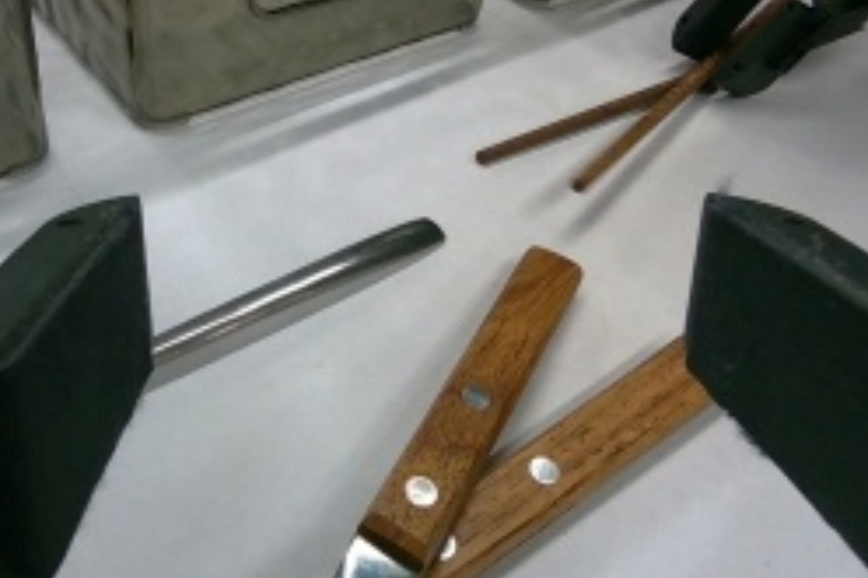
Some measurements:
The metal utensil handle at (414, 509) lies at a distance from the chopstick at (701, 71) of about 228 mm.
From the lens, the metal utensil handle at (414, 509) is about 132 mm away.
A grasp on the metal utensil handle at (414, 509) requires a jaw opening of about 14 mm.
The range from the camera to the chopstick at (701, 71) is 294 mm.
